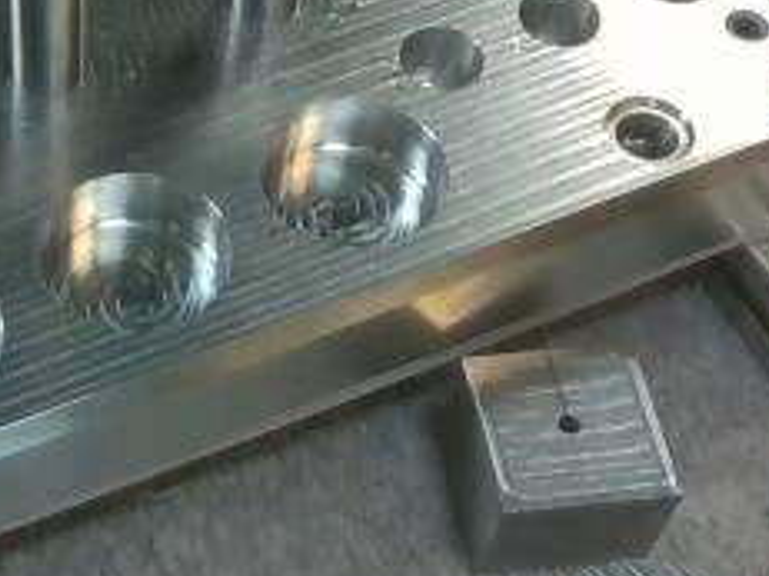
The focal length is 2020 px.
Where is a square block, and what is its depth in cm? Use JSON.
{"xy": [557, 454], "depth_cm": 41.3}
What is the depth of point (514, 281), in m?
0.418
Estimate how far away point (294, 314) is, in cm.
39.7
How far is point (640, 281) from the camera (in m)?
0.440
